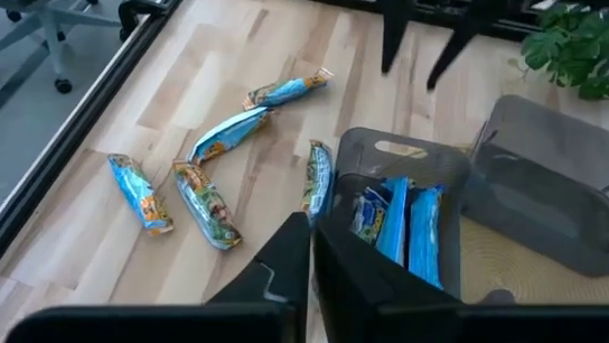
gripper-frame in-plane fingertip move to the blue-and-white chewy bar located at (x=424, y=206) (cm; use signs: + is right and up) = [15.2, -12.5]
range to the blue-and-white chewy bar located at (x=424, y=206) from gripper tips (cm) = 33.0
